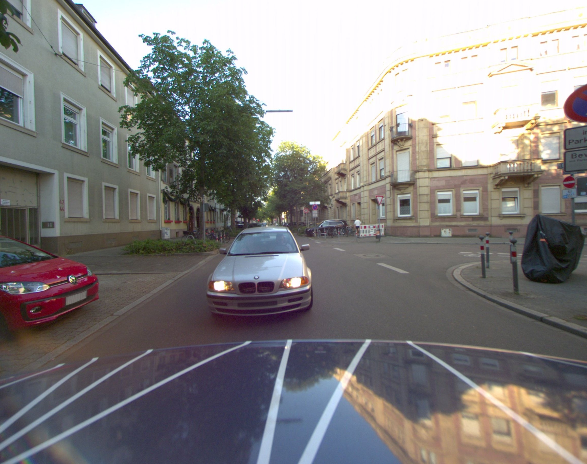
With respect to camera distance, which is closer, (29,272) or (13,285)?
(13,285)

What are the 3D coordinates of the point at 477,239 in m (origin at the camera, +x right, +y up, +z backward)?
(13.00, -0.52, -16.63)

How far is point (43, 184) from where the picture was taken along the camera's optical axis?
9955 mm

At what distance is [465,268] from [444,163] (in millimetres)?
12921

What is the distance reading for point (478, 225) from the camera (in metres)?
17.0

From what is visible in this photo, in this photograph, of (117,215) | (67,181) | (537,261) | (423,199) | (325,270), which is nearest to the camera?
(537,261)

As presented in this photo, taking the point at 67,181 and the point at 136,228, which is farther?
the point at 136,228

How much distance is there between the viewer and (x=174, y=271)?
840 cm

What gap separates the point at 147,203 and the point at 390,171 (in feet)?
64.9

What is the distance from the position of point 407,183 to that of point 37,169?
20.9m

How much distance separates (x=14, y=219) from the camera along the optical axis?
9.20 meters

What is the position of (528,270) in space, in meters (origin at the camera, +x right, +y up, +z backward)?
(5.46, -0.88, -5.52)

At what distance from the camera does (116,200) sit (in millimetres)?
14302

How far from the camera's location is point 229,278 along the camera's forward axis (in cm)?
375

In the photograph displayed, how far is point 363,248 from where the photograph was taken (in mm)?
13843

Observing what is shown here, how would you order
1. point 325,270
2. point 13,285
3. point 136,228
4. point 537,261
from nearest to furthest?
point 13,285 → point 537,261 → point 325,270 → point 136,228

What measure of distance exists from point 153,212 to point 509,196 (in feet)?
88.4

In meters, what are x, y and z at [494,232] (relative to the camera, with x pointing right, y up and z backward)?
(14.20, -0.01, -16.65)

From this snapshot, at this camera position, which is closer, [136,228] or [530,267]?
[530,267]

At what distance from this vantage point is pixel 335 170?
115ft

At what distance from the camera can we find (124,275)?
300 inches

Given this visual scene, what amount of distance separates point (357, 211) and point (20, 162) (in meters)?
25.8

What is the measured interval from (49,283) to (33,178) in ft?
33.2
